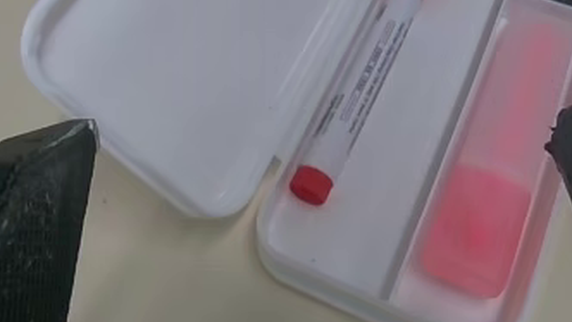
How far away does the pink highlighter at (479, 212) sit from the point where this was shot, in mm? 206 millimeters
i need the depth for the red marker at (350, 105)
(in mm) 234 millimeters
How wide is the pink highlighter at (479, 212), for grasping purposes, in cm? 2.6 centimeters
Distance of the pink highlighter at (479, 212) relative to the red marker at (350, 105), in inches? 2.2 inches
